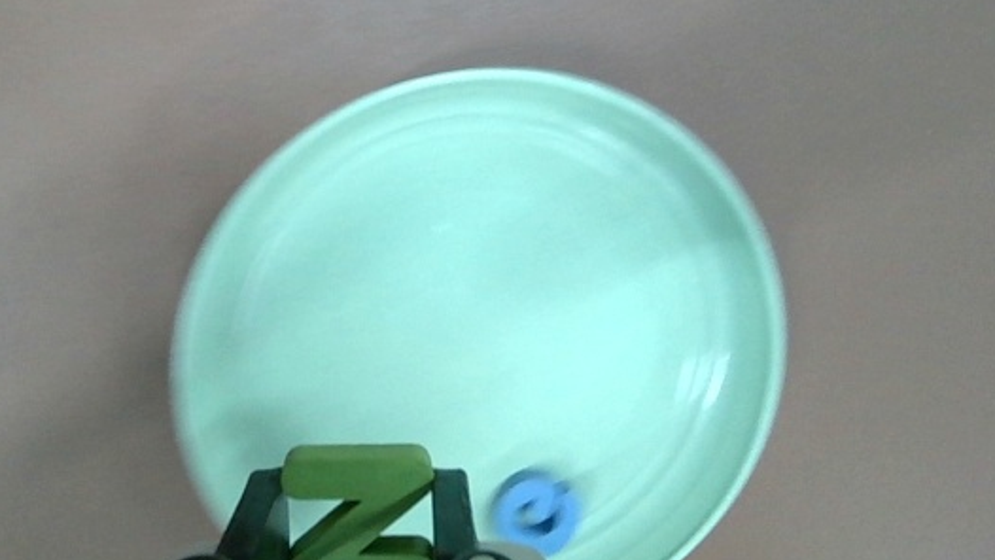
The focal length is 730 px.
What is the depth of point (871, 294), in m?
0.27
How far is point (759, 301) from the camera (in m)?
0.24
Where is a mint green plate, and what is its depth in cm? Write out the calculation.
Position in the image: (496, 267)
Edge pixels: (198, 261), (782, 371)
Span in the image = √((782 − 198)² + (371 − 261)²) = 594 px
Physical span ≈ 19.0 cm
Distance from the camera = focal length × physical span ÷ span in the image = 730 × 19.0 ÷ 594 = 23.4 cm
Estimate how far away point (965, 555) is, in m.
0.30
